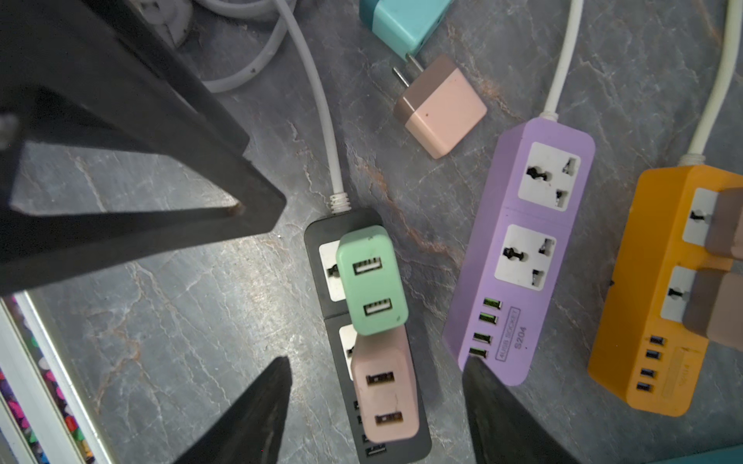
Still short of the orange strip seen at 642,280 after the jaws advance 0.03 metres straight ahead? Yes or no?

yes

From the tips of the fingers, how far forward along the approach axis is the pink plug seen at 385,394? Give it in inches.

Close to 0.4 inches.

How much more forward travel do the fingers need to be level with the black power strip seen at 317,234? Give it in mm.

77 millimetres along the approach axis.

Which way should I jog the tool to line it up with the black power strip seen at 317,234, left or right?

My answer: left.

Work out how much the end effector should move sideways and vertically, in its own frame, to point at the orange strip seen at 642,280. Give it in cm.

Move the gripper 18.8 centimetres to the right and 2.8 centimetres down.

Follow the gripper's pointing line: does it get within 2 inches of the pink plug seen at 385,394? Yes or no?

yes

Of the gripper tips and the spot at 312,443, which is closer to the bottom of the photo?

The spot at 312,443 is nearer the bottom of the photo than the gripper tips.

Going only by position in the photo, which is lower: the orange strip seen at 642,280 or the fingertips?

The fingertips are lower in the photo.

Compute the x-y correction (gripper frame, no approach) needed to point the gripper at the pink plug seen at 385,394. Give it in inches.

The in-plane displacement from the gripper axis to the pink plug seen at 385,394 amounts to 0.2 inches to the right and 1.2 inches down.

